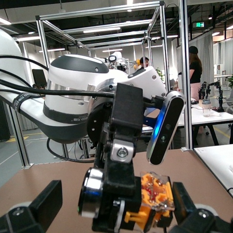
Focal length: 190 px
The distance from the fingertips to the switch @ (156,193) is 3.7 centimeters.
